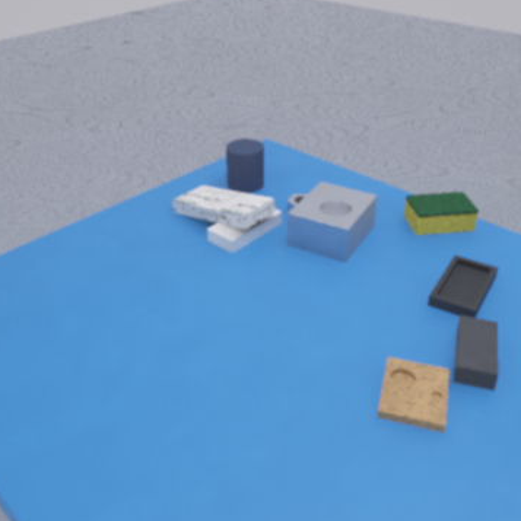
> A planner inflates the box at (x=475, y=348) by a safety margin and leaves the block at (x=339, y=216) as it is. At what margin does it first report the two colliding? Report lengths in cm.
17.6
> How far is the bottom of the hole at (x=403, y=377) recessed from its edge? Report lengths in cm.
0.6
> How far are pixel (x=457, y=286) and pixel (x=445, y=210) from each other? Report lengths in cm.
14.2
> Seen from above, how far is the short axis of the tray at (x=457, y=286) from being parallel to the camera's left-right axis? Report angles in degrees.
32
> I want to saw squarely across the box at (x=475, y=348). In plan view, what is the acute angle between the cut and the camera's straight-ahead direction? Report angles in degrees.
73
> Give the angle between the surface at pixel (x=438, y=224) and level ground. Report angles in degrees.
89
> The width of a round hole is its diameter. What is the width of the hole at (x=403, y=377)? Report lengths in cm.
2.5
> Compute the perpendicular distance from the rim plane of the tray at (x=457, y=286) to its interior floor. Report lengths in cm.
0.8
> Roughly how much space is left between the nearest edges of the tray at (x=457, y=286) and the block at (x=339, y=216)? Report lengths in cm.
12.3
